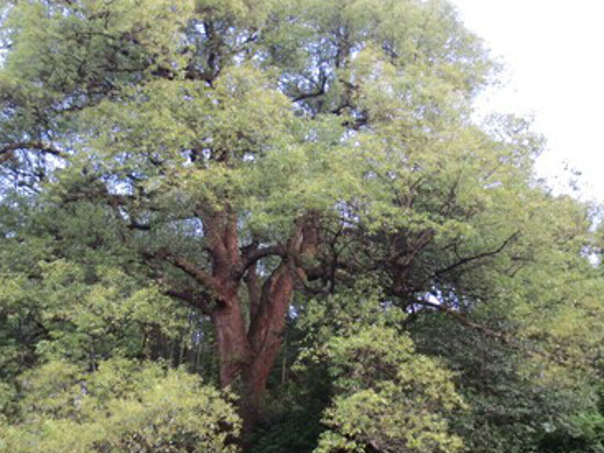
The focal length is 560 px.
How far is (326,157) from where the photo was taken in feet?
24.9

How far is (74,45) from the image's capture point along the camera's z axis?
8.32m

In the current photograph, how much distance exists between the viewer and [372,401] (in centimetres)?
622

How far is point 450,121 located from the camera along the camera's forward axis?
787 cm

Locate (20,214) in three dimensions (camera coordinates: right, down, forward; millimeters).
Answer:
(-4612, -189, 8904)

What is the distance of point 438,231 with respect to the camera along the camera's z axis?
282 inches

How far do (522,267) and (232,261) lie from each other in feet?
16.6

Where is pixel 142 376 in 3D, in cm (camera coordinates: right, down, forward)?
(-208, 194, 714)

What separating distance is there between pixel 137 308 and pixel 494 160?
16.2ft

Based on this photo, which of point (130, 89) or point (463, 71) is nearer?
point (130, 89)

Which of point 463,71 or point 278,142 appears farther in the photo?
point 463,71

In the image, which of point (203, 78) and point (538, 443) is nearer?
point (538, 443)

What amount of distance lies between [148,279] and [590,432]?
6945mm

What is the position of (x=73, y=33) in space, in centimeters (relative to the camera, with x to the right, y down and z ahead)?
(-342, -287, 819)

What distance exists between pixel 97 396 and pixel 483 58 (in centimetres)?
923

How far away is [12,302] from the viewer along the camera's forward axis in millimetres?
7299

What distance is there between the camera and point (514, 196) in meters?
7.09

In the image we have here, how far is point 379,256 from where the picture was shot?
8495 mm

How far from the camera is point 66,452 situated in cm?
571

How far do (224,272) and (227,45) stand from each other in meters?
4.25

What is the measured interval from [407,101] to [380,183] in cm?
142
